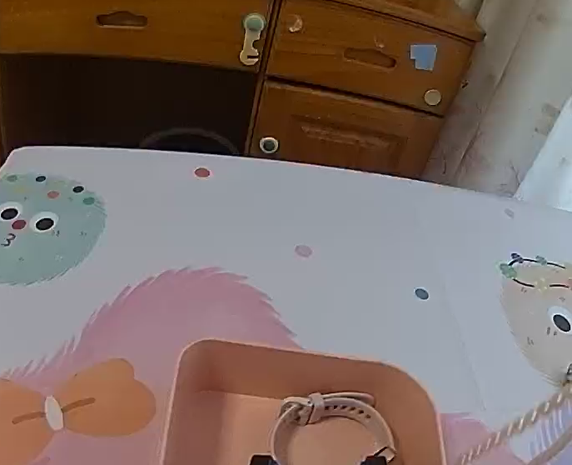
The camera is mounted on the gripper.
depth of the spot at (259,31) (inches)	32
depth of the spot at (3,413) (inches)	9
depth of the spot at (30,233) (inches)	13
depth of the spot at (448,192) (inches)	19
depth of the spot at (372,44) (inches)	33
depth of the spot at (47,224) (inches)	14
